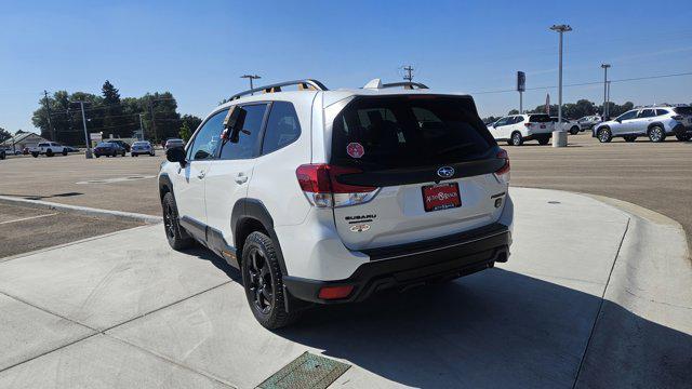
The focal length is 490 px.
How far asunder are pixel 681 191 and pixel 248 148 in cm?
874

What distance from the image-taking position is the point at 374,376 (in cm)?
301

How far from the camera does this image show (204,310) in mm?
4160

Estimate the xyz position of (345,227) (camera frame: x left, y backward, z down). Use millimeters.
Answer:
(3, -2986, 202)

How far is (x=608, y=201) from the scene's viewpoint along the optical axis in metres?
8.48

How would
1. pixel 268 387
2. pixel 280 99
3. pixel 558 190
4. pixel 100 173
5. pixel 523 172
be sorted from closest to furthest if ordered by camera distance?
pixel 268 387 < pixel 280 99 < pixel 558 190 < pixel 523 172 < pixel 100 173

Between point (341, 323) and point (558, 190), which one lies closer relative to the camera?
point (341, 323)

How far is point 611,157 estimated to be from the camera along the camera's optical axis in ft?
55.0

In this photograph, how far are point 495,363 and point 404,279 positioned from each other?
2.56ft

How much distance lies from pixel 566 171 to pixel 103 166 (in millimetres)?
24191

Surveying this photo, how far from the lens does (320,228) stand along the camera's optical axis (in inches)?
117

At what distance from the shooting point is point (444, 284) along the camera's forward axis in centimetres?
455

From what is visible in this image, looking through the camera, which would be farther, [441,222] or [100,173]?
[100,173]

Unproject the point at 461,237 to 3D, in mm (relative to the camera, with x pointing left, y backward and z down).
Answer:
(-793, -3352, 294)

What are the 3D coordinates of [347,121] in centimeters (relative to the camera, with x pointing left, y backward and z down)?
(-1, -315, -47)

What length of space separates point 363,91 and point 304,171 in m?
0.76

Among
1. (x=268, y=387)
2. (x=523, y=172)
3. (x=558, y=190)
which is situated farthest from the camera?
(x=523, y=172)

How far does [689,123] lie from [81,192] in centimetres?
2476

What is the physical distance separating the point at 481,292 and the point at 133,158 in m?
40.2

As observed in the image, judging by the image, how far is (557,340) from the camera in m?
3.35

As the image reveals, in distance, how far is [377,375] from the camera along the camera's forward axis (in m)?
3.02

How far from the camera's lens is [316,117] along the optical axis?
126 inches

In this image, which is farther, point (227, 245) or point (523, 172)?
point (523, 172)
